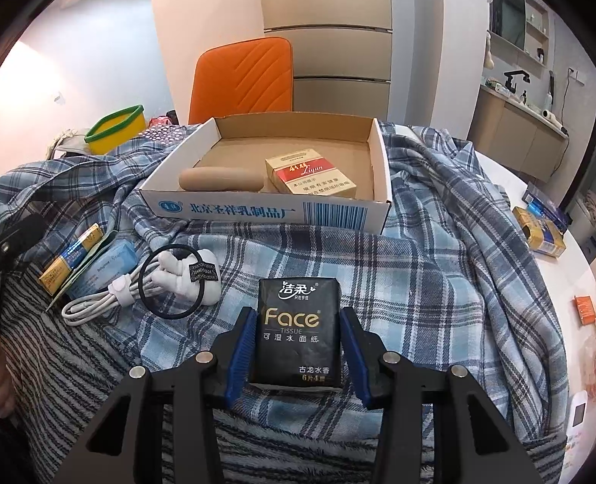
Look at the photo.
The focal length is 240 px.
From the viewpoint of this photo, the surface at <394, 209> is 21.0 centimeters away.
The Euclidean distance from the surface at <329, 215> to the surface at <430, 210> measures 11.2 centimeters.
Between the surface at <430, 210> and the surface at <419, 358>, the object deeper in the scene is the surface at <430, 210>.
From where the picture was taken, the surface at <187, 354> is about 13.0 centimeters away.
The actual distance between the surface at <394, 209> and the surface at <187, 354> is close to 21.2 centimeters.
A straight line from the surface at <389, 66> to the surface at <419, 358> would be 103.9 centimeters long.
